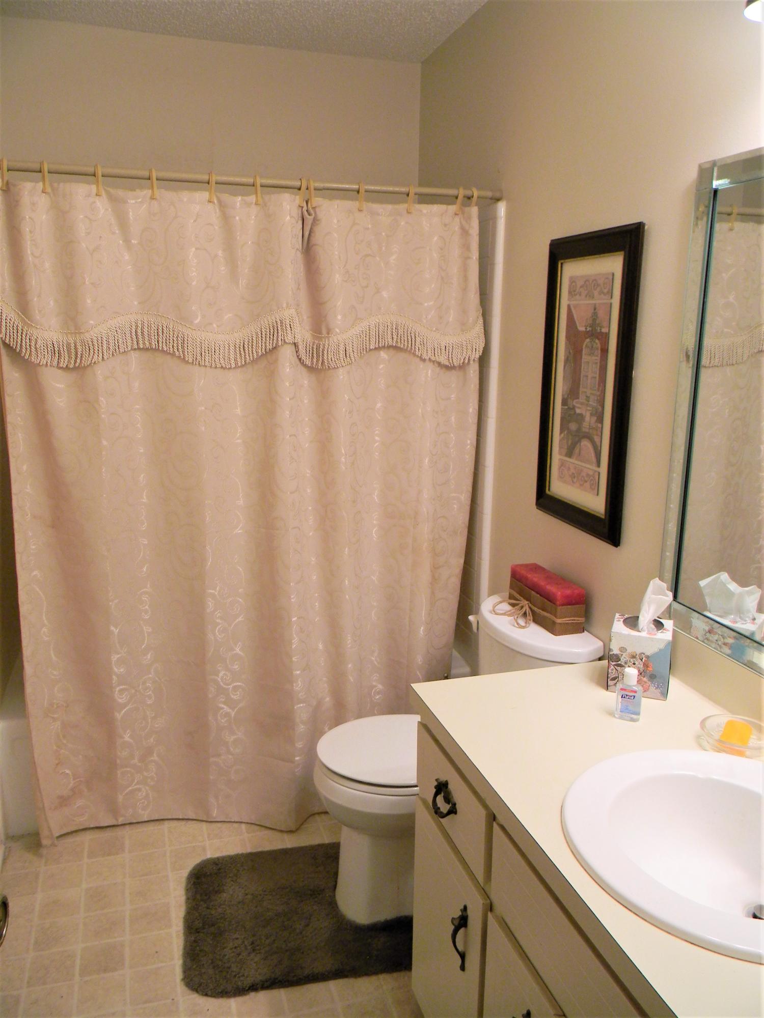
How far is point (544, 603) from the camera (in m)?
2.097
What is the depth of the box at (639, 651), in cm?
165.9
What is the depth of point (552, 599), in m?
2.097
